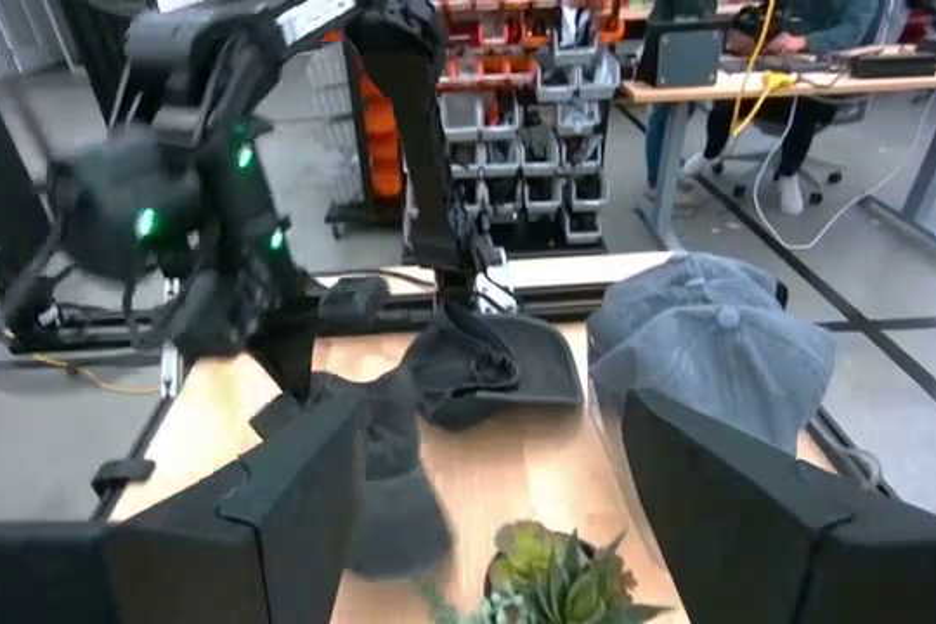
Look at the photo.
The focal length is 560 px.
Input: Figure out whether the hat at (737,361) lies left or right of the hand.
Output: right
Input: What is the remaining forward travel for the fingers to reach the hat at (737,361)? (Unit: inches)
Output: 12.2
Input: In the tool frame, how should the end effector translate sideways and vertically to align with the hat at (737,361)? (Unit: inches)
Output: right by 9.1, down by 5.4
